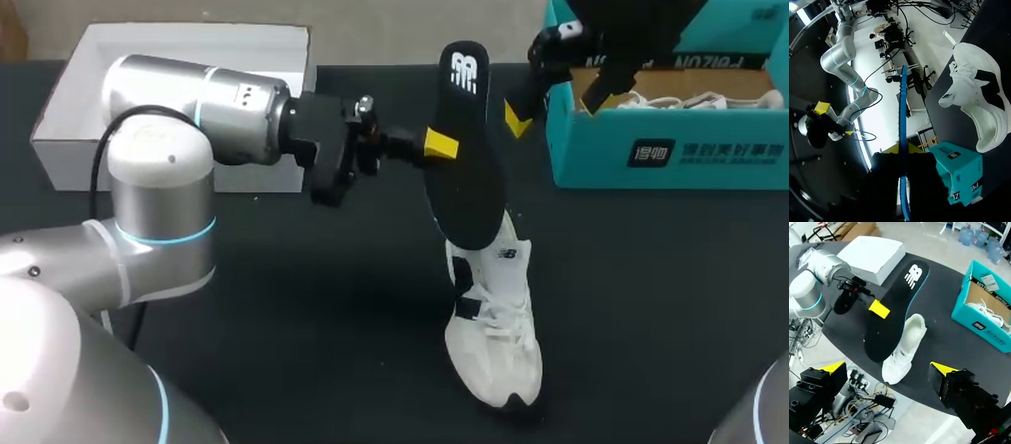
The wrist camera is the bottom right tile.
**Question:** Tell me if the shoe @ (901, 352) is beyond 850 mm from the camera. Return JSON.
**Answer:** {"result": false}

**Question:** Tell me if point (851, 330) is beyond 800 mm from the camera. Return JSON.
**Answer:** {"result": false}

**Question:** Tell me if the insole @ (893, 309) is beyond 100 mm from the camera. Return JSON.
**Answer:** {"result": true}

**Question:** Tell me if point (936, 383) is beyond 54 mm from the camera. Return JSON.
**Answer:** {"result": true}

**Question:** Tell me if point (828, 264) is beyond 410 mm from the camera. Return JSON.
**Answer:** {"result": false}

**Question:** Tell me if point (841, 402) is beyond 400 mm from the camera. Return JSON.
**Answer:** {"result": true}

